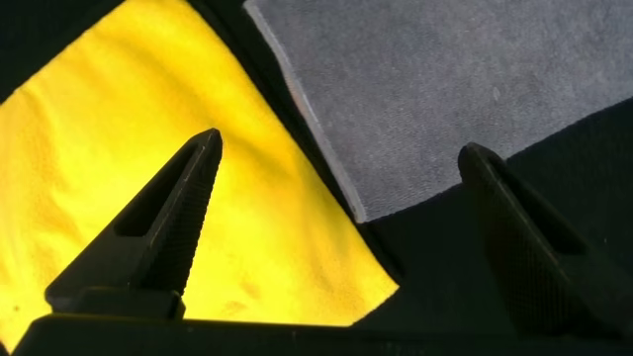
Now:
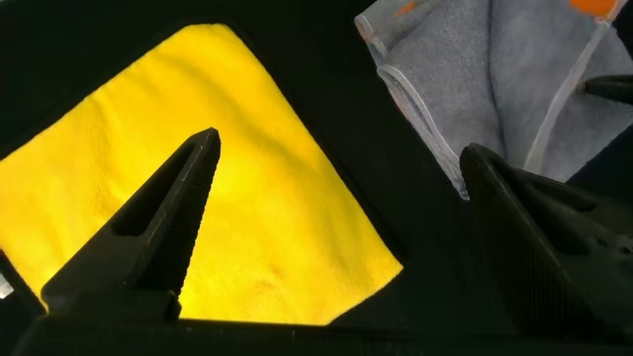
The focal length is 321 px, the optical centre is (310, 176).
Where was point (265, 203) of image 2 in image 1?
[233, 213]
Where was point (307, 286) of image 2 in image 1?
[285, 308]
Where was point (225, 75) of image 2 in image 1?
[180, 58]
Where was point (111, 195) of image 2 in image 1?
[55, 205]
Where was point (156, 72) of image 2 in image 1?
[97, 57]
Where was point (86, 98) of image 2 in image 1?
[17, 90]
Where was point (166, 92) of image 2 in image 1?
[110, 81]
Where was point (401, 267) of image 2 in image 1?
[396, 286]
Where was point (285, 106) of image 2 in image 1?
[254, 95]
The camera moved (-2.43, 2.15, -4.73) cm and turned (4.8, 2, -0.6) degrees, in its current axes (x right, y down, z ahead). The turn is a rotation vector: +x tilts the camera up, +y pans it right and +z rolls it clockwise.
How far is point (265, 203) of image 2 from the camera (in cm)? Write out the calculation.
Same point in image 1: (233, 213)
Lens distortion: small
Without the rotation = (233, 213) rotated by (-4.8, -2, 0.6) degrees = (219, 240)
Disparity in x = 219 - 265 = -46 px
Pixels from centre = 219 - 310 = -91 px
Depth = (focal length * move right - pixels from centre * move ahead) / disparity = (321 * (-2.43) - (-91) * (-4.73)) / (-46) = (-780.03 - 430.43) / (-46) = -1210.46 / (-46) = 26.3 cm
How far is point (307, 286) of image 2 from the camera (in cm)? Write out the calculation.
Same point in image 1: (285, 308)
Lens distortion: small
Without the rotation = (285, 308) rotated by (-4.8, -2, 0.6) degrees = (271, 341)
Disparity in y = 341 - 286 = 55 px
Pixels from centre = 341 - 176 = 165 px
Depth = (focal length * move down - pixels from centre * move ahead) / disparity = (321 * 2.15 - 165 * (-4.73)) / 55 = (690.15 - (-780.45)) / 55 = 1470.6 / 55 = 26.7 cm
